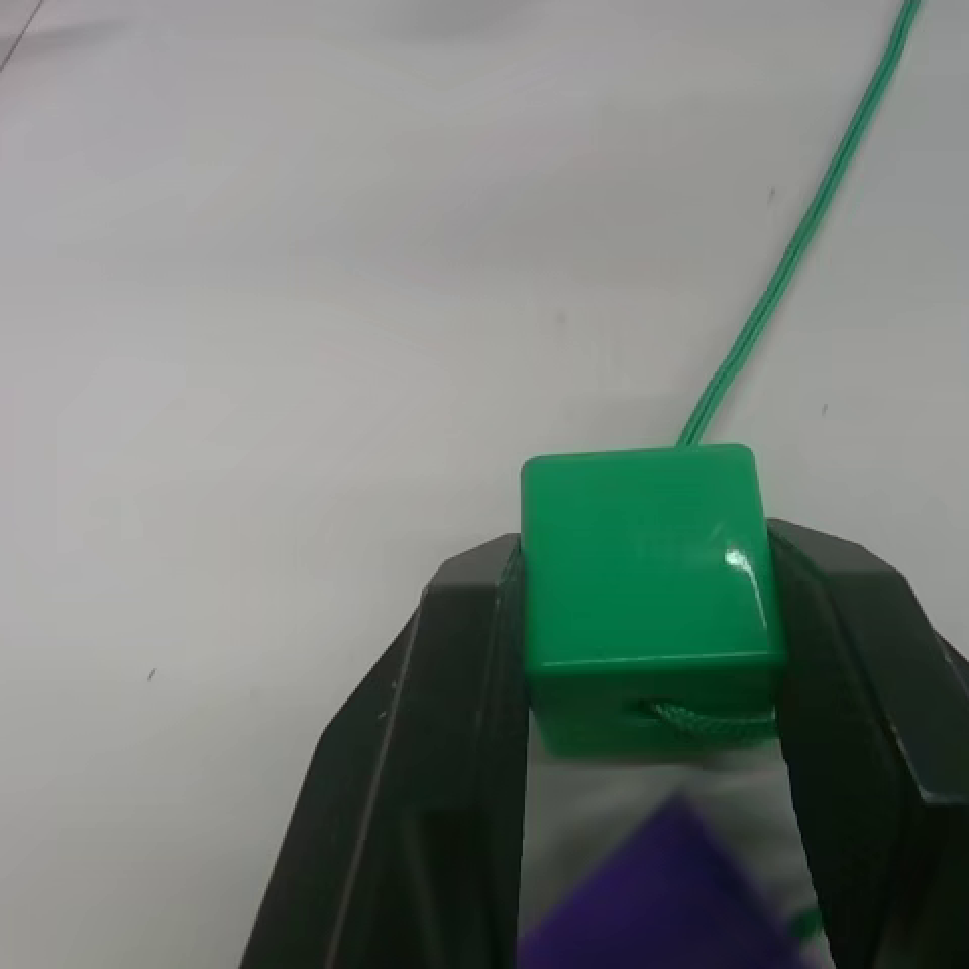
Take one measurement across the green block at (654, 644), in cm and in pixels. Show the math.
True size ≈ 3.8 cm
Edge pixels: (642, 451), (661, 757)
Size in pixels = √((661 - 642)² + (757 - 451)²) = 307 px
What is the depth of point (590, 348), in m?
0.136
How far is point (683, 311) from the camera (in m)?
0.135
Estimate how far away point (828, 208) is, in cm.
14.1
